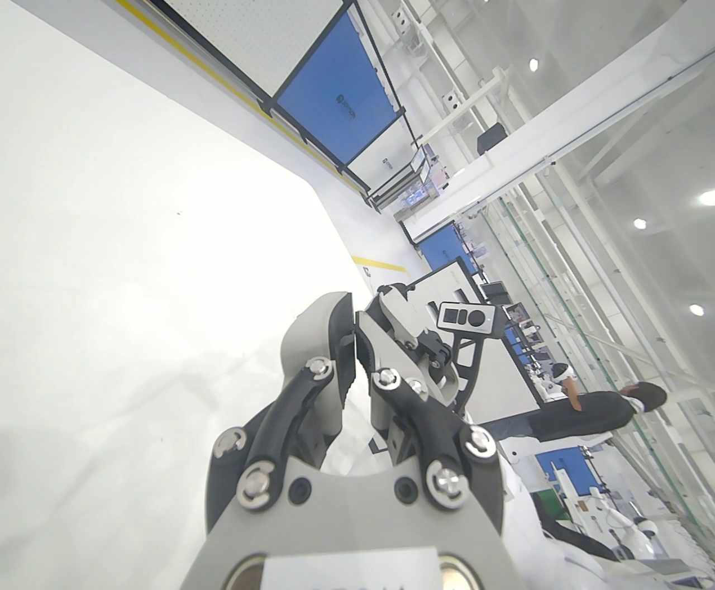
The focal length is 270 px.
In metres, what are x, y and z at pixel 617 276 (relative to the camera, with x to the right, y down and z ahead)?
(3.504, -0.458, 3.268)

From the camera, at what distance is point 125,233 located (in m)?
0.228

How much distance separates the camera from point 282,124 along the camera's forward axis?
2242 mm

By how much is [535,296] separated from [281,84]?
428.9cm

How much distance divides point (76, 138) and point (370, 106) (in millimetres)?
2711

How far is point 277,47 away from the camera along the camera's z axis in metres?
1.703

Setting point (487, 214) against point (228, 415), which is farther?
point (487, 214)

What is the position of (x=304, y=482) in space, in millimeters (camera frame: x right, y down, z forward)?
(-12, 42, 63)

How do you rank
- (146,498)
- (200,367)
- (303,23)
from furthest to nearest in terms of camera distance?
(303,23) > (200,367) > (146,498)

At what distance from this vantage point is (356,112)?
2310mm

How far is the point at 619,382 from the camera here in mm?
3682

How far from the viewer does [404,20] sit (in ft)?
10.819

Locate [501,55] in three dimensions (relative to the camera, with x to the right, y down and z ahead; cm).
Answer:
(192.9, -329.9, 315.7)

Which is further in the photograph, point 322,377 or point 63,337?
point 63,337

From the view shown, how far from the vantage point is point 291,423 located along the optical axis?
0.077 meters

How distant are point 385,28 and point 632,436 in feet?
21.715

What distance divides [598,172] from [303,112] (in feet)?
11.374

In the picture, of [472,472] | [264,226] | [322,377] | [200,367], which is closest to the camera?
[472,472]

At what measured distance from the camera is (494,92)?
3290 millimetres

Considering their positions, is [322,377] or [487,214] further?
[487,214]

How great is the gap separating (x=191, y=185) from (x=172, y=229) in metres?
0.086

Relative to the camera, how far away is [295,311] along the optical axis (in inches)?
15.06

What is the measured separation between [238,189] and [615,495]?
508.0 centimetres
